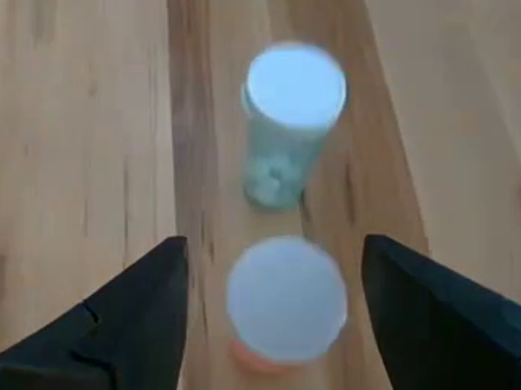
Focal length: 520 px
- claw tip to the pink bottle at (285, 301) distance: 1 cm
